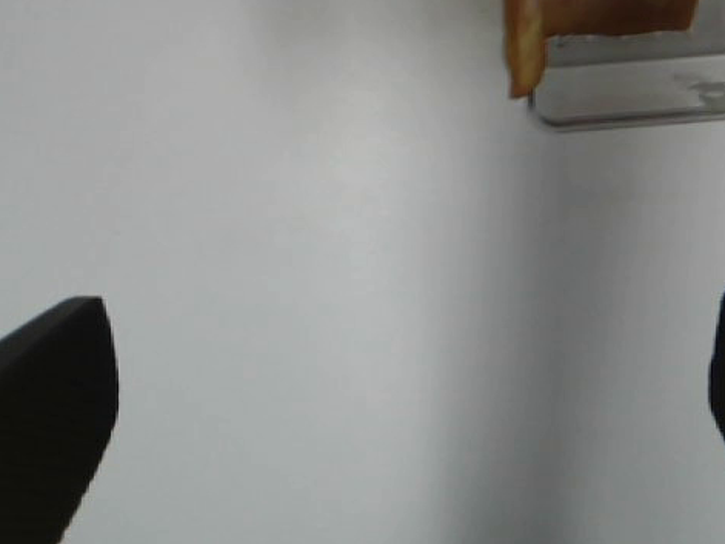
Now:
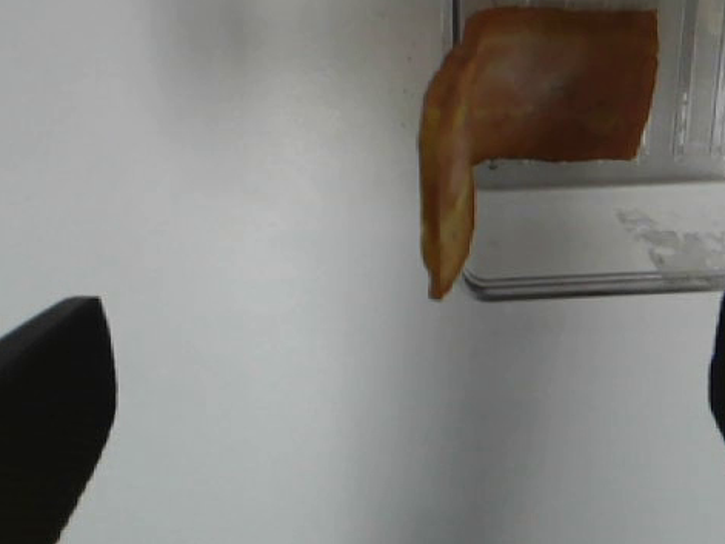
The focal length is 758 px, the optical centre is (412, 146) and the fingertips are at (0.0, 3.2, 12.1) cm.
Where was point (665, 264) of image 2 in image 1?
[714, 102]
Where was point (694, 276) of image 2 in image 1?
out of view
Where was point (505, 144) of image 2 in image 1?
[572, 20]
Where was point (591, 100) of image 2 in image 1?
out of view
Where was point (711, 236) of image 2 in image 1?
out of view
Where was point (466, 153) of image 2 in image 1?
out of view
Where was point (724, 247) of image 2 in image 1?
out of view
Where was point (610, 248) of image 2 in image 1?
[665, 95]
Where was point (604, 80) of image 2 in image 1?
out of view
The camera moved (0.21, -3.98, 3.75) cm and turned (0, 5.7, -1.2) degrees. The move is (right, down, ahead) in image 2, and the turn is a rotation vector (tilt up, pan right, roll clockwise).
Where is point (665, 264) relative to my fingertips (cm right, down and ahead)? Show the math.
In image 1: (714, 102)
Lens distortion: small
Corrected for the turn = (714, 102) rotated by (0, -5.7, 1.2) degrees = (631, 109)
Disparity in y = 109 - 264 = -155 px
Pixels from centre = 109 - 146 = -37 px
Depth = (focal length * move down - pixels from centre * move ahead) / disparity = (758 * (-3.98) - (-37) * 3.75) / (-155) = (-3016.84 - (-138.75)) / (-155) = -2878.09 / (-155) = 18.6 cm
Right of the camera = (x - centre x) * depth / focal length = (665 - 412) * 18.6 / 758 = 6.2 cm
Down from the camera = (y - centre y) * depth / focal length = (264 - 146) * 18.6 / 758 = 2.9 cm
Offset = (right, down, depth) - fingertips = (6.2, 2.9, 18.6) - (0.0, 3.2, 12.1) = (6.2, -0.3, 6.5) cm
Between the fingers? no
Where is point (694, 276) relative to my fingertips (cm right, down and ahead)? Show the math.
In image 1: out of view, so can't triangulate
Estimated depth ≈ 18.3 cm
Right of the camera = (x - centre x) * depth / focal length = (694 - 412) * 18.3 / 758 = 6.8 cm
Down from the camera = (y - centre y) * depth / focal length = (276 - 146) * 18.3 / 758 = 3.1 cm
Offset = (right, down, depth) - fingertips = (6.8, 3.1, 18.3) - (0.0, 3.2, 12.1) = (6.8, -0.1, 6.2) cm
Between the fingers? no
